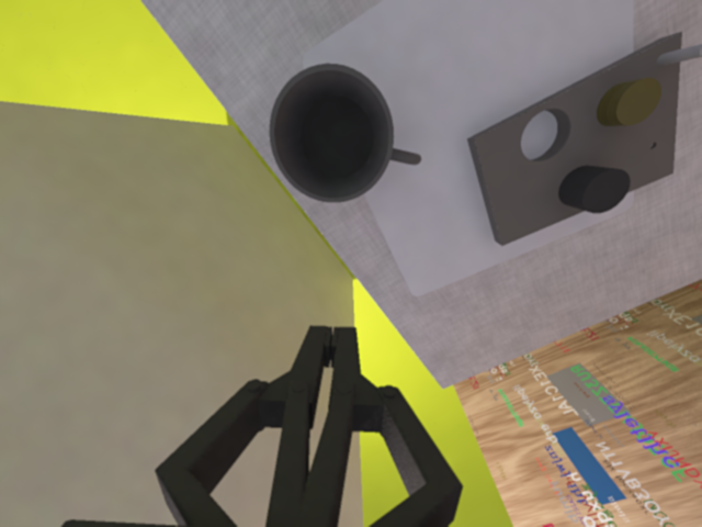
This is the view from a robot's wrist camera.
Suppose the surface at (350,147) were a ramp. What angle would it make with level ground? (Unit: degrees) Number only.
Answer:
0
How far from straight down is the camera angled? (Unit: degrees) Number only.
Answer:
26
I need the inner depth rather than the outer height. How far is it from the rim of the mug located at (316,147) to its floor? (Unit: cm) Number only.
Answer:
11.0
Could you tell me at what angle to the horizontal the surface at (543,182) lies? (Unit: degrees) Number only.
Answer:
0
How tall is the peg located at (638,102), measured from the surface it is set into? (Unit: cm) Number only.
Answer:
2.3
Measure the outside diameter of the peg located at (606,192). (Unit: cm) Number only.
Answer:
4.8
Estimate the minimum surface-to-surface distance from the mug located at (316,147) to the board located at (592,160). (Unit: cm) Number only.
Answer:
8.0
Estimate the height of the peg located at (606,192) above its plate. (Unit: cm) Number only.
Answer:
3.6
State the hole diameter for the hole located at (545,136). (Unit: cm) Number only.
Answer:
5.3
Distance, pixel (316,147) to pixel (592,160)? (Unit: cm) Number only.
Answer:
32.1
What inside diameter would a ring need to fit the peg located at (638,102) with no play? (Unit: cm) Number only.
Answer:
4.0
